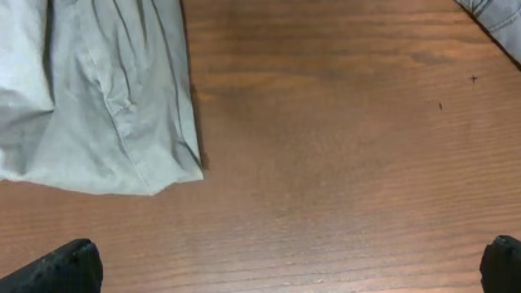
Query: Give me the fingertip distance to the khaki shorts at (40, 81). No need to be exact.
Result: Approx. 281 millimeters.
